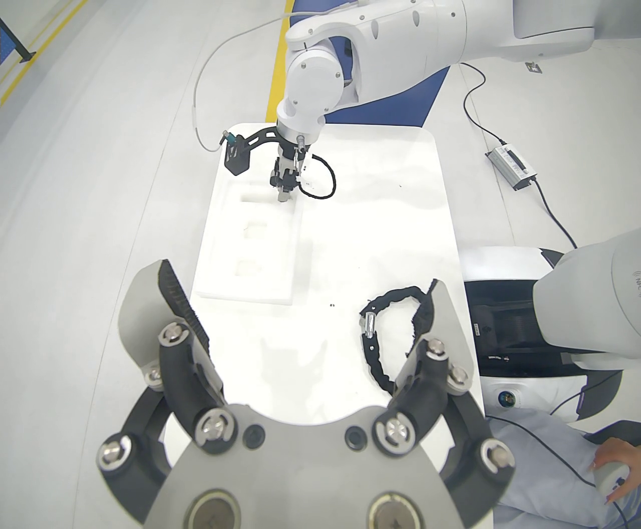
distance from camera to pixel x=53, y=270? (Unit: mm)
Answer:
1163 mm
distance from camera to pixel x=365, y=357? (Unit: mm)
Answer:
455 mm
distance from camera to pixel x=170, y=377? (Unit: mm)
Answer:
72 mm
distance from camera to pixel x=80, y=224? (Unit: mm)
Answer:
1258 mm
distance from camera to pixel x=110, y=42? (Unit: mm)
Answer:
1915 mm
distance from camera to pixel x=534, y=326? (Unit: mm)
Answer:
753 mm
